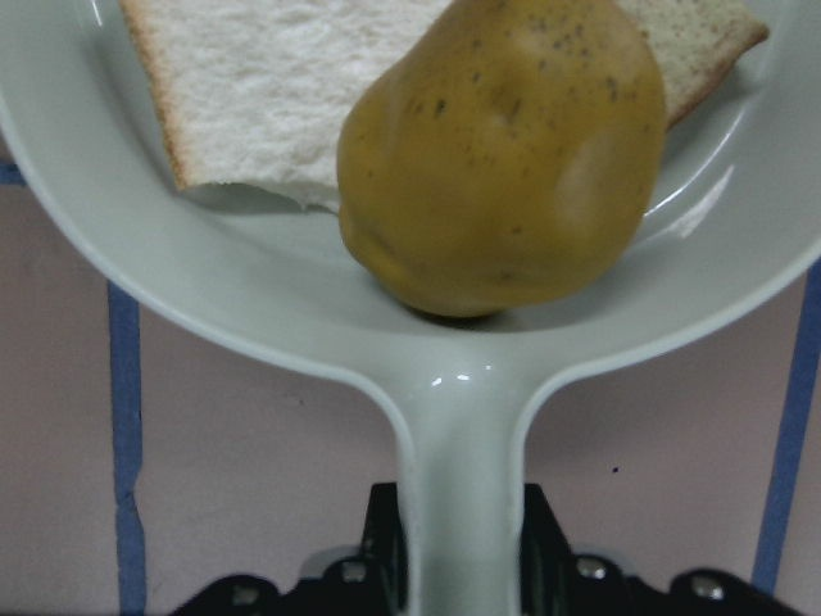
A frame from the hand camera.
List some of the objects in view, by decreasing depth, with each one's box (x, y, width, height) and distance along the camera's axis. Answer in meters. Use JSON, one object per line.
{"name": "white bread slice", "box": [119, 0, 648, 210], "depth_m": 0.151}
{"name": "yellow potato", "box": [337, 0, 329, 317], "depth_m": 0.110}

